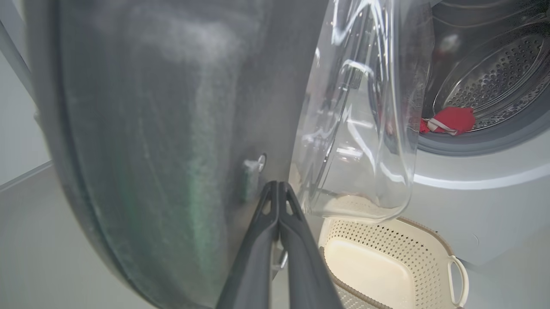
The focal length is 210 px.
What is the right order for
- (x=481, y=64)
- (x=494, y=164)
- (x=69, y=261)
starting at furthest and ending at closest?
(x=481, y=64) → (x=69, y=261) → (x=494, y=164)

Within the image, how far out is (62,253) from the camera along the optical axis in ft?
1.512

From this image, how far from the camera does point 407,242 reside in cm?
49.1

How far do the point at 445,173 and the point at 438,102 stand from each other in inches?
11.96

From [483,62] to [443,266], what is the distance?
1.784 feet

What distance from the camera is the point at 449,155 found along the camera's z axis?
1.373ft

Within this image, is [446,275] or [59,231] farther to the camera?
[59,231]

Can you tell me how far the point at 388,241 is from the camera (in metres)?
0.513

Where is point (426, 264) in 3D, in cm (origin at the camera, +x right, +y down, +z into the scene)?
(34.9, 23.4, 47.6)

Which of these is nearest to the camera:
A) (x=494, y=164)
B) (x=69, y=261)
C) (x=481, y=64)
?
(x=494, y=164)

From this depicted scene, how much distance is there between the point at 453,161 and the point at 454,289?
25.8 cm

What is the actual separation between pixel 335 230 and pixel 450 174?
0.281m

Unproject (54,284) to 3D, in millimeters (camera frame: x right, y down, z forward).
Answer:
(-472, 258, 413)

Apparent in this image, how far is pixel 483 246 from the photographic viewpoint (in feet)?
1.584

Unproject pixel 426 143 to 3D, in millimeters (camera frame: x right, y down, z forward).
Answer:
(313, -42, 431)

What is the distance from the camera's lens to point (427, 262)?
0.472 metres

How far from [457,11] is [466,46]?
0.323 ft

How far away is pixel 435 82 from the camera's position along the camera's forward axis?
0.608m

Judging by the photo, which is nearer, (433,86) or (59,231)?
(59,231)

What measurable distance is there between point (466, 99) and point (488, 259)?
436mm

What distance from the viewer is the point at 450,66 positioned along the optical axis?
575 millimetres

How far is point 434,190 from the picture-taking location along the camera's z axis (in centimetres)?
45.6

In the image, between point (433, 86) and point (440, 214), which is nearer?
point (440, 214)
